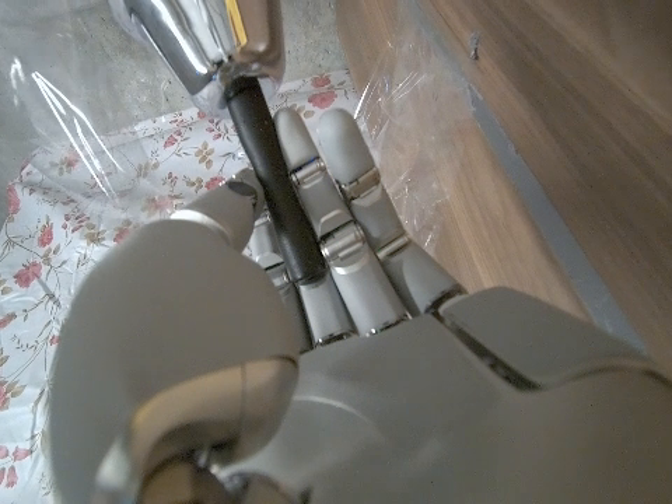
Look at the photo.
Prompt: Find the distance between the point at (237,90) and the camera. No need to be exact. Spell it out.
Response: eleven centimetres

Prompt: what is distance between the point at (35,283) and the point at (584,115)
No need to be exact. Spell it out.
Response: eighty-two centimetres

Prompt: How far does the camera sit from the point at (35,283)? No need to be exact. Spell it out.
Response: fifty-four centimetres

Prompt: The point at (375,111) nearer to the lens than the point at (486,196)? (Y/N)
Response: N

